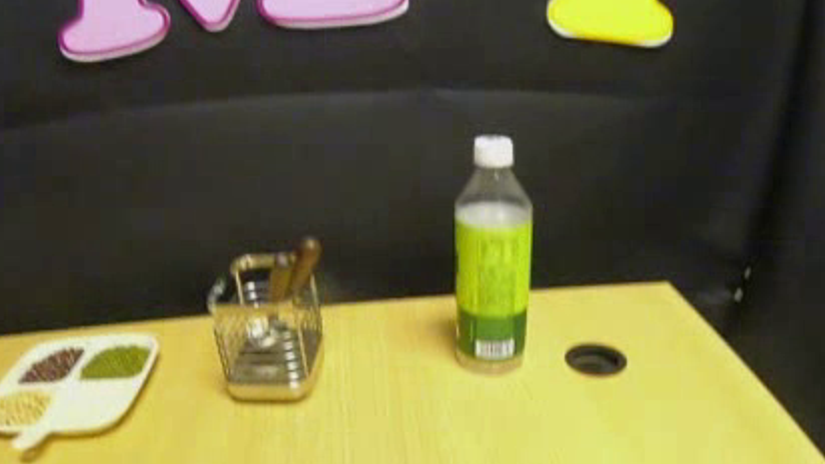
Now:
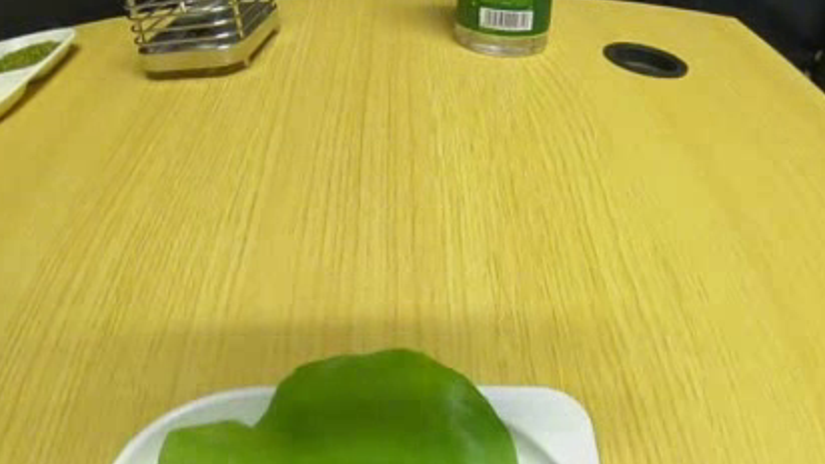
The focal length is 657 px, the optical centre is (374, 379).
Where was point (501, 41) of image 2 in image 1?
[491, 365]
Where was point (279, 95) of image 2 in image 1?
[339, 422]
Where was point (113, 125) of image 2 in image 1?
[220, 445]
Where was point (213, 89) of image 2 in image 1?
[289, 415]
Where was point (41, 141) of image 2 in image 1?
[162, 453]
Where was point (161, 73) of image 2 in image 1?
[245, 398]
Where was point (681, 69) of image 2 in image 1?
[623, 362]
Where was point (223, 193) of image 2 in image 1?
out of view
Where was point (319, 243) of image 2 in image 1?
out of view
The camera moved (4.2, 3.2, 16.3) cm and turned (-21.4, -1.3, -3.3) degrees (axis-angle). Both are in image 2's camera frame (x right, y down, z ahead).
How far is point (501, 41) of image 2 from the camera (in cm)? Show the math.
Match in image 1: (491, 365)
Lens distortion: too large to triangulate
Estimated depth ≈ 36.2 cm
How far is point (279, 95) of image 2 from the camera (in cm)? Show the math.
Match in image 1: (339, 422)
Lens distortion: too large to triangulate
Estimated depth ≈ 34.7 cm
